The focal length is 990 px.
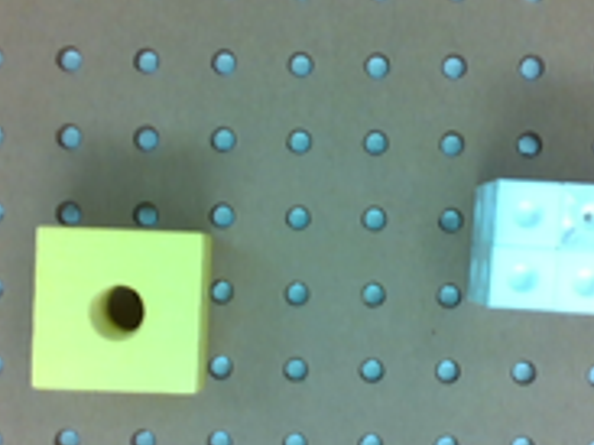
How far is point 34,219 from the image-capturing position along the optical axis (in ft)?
1.07

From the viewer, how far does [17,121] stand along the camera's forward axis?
32.8 cm

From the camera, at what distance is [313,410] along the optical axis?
0.32m

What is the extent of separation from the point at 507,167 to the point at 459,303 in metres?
0.05

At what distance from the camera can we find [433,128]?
32.6 centimetres

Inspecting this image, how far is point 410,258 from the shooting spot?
1.066 feet

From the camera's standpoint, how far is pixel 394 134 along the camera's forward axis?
0.33 meters

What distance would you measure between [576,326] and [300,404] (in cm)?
9.4

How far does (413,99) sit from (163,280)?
101 mm

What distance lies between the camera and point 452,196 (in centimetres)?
32.5

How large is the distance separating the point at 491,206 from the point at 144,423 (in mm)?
132

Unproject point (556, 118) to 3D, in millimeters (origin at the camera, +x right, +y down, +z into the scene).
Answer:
(84, -34, 326)

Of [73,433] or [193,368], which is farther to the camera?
[73,433]

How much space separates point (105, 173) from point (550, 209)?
142mm

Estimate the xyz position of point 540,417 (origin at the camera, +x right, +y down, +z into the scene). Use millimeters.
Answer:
(80, 64, 323)

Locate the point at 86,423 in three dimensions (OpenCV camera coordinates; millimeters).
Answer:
(-69, 66, 325)

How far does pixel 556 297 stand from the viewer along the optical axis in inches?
11.32

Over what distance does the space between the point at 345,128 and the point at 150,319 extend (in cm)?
9.0

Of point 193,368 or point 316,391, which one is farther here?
point 316,391

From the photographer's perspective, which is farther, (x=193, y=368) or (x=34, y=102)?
(x=34, y=102)

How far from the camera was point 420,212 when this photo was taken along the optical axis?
12.81 inches
